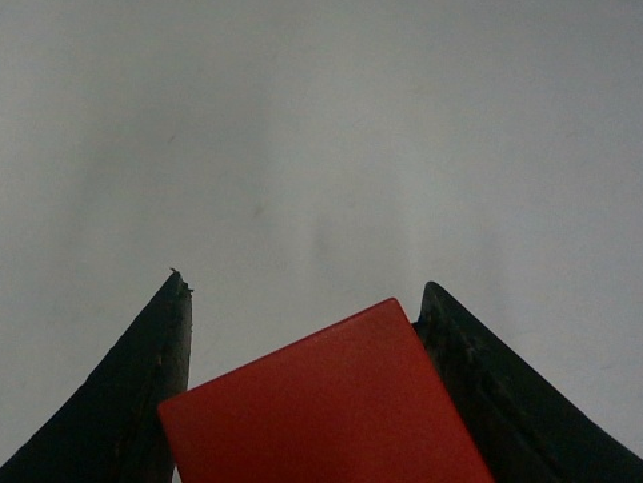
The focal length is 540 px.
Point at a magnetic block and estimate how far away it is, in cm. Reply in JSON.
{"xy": [532, 436], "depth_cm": 6.4}
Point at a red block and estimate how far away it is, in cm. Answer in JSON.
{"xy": [346, 406], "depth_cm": 6.9}
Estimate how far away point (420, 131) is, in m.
0.21
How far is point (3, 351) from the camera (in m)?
0.15
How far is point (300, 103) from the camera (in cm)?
21.3
